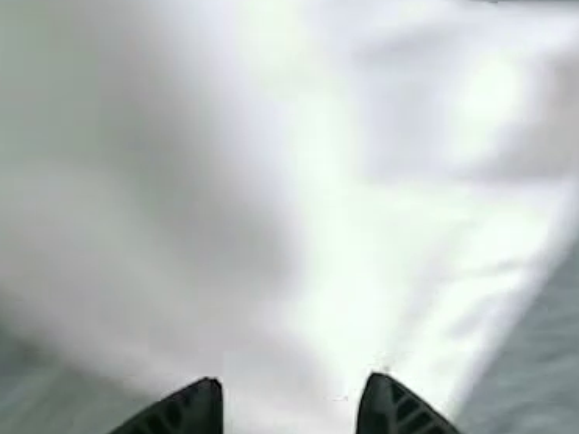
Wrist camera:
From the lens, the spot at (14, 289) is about 19 centimetres away.
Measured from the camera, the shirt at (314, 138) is 20 centimetres away.
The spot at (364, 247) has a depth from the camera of 20 centimetres.
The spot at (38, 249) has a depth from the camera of 19 centimetres.
